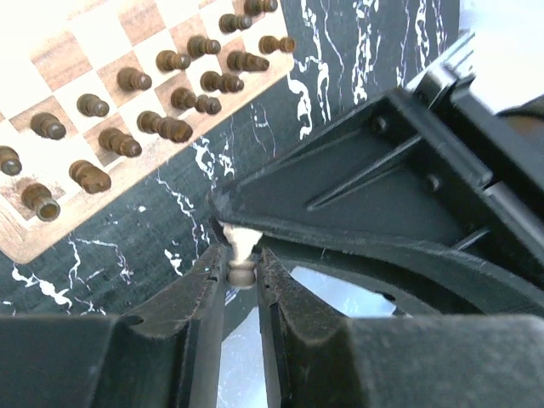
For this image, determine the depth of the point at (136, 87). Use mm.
around 233 mm
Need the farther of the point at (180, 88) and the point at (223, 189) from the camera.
the point at (180, 88)
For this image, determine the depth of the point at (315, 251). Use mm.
around 151 mm
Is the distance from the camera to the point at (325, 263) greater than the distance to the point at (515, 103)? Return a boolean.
false
